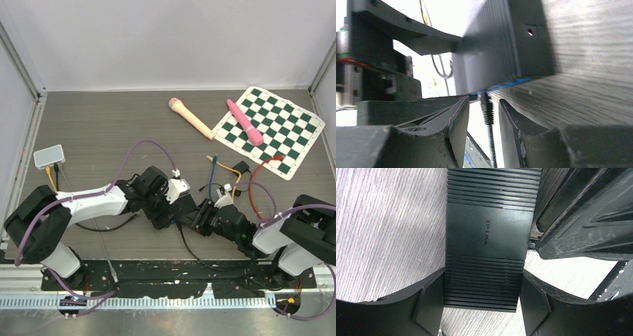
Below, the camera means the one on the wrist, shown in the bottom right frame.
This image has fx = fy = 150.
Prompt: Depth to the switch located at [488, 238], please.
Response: The depth is 0.116 m.

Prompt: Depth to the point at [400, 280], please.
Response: The depth is 0.150 m.

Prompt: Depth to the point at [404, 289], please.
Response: The depth is 0.092 m.

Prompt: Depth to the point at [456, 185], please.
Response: The depth is 0.106 m.

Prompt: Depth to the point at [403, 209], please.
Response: The depth is 0.130 m.

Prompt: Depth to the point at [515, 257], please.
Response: The depth is 0.120 m.

